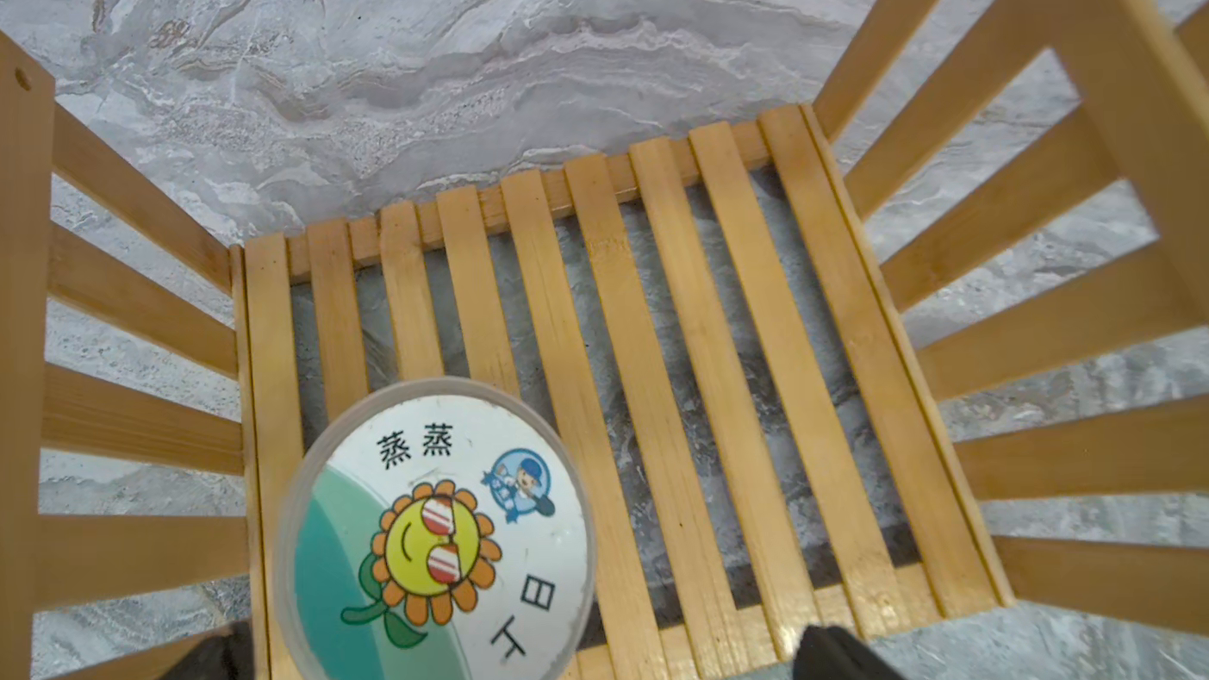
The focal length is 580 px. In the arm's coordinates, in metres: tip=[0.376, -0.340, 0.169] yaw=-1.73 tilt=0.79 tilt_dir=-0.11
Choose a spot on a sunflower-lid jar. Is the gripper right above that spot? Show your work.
Sunflower-lid jar: pixel (440, 564)
Spot straight below the gripper: (532, 609)
Offset right in the picture ~ -0.024 m
Offset up in the picture ~ 0.009 m
Picture right, in the arm's axes = (cos(yaw), sin(yaw)) = (cos(-1.73), sin(-1.73)) = (-0.159, -0.987)
Picture up, in the arm's axes = (-sin(yaw), cos(yaw)) = (0.987, -0.159)
Move = offset right * picture right + offset up * picture up = -0.024 * (-0.159, -0.987) + 0.009 * (0.987, -0.159) = (0.013, 0.022) m
Goal = tip + move = (0.376, -0.340) + (0.013, 0.022) = (0.389, -0.318) m
Length of the move = sqrt(0.013**2 + 0.022**2) = 0.026 m
Lined up (within 0.02 m)? 0.026 >= 0.02, so no
